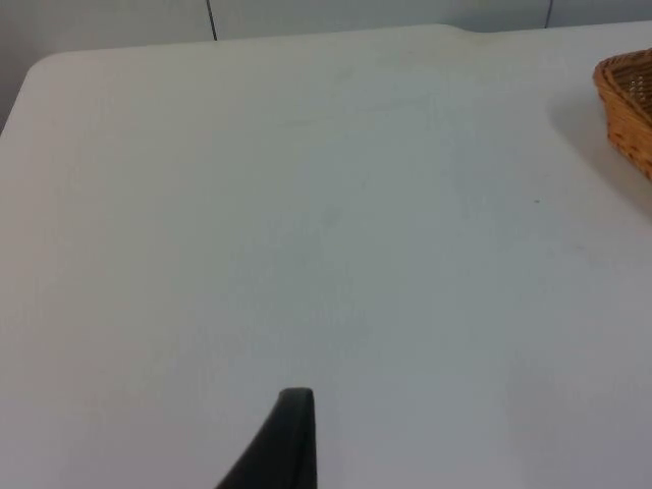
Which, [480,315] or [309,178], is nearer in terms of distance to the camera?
[480,315]

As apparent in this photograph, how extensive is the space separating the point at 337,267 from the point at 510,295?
0.444 feet

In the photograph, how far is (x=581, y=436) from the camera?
40.2cm

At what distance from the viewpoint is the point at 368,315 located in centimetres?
46.8

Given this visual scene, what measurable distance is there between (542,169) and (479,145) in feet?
0.207

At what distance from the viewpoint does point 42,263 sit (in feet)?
1.677

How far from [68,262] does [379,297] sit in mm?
254

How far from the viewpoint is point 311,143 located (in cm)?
60.8

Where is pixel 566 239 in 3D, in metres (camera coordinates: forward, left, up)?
(0.517, -0.195, 0.013)

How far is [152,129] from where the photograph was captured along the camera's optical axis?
62.7cm

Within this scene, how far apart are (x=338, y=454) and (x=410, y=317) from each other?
0.120m

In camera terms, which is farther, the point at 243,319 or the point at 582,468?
the point at 243,319

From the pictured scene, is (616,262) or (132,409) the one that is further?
(616,262)

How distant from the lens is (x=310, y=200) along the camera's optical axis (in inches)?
21.81

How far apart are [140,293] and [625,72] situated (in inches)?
18.26

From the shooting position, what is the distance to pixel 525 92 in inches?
25.69

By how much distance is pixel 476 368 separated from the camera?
43.6 centimetres

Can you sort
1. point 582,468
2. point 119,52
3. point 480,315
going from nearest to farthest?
point 582,468
point 480,315
point 119,52

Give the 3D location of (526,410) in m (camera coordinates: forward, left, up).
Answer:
(0.415, -0.129, -0.102)

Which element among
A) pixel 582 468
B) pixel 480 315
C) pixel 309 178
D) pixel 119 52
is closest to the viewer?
pixel 582 468

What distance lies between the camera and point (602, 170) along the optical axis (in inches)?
22.42

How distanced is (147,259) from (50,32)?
369 mm

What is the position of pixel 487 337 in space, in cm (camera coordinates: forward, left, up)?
(45.3, -11.4, -5.9)
